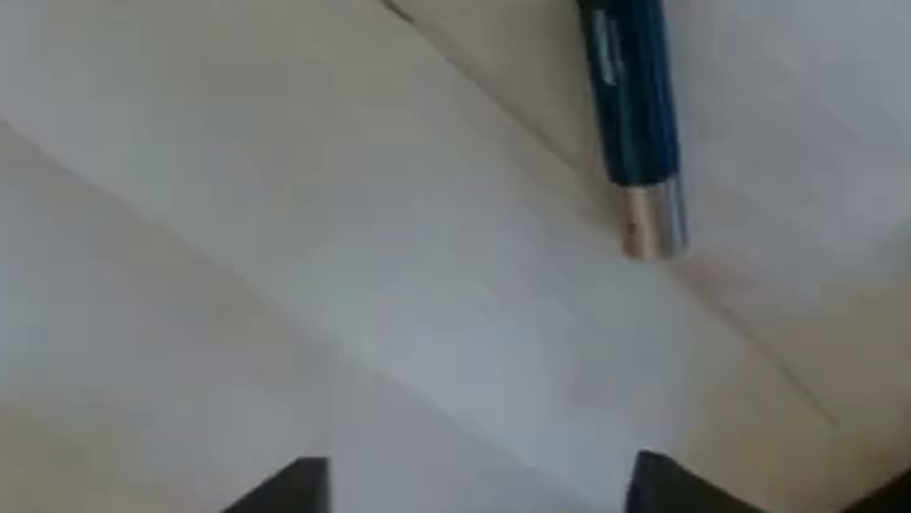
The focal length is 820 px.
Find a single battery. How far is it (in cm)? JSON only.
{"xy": [630, 97], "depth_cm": 11.9}
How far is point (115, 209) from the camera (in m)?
0.134
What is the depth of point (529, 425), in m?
0.175
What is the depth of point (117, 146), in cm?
12.7
